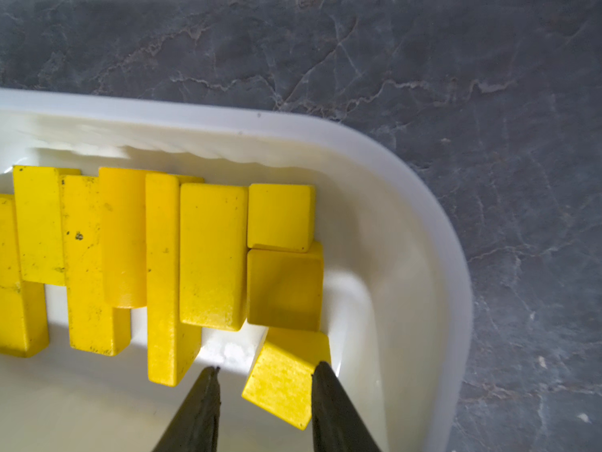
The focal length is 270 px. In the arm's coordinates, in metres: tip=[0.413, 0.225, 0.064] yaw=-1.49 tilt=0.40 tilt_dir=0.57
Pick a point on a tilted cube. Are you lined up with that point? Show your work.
Tilted cube: pixel (280, 392)
Going straight down, the gripper lands at: (272, 361)
Gap right in the image ~ 0.004 m
Gap up in the image ~ -0.012 m
Image right, in the arm's axes = (cos(yaw), sin(yaw)) = (cos(-1.49), sin(-1.49)) = (0.081, -0.997)
Image up, in the arm's axes = (-sin(yaw), cos(yaw)) = (0.997, 0.081)
Move = gap right * image right + gap up * image up = 0.004 * (0.081, -0.997) + (-0.012) * (0.997, 0.081) = (-0.012, -0.005) m
New position = tip + move = (0.413, 0.225) + (-0.012, -0.005) = (0.401, 0.220) m
Length of the move = sqrt((-0.012)**2 + (-0.005)**2) = 0.013 m
Lined up (within 0.02 m)? 0.013 < 0.02, so yes
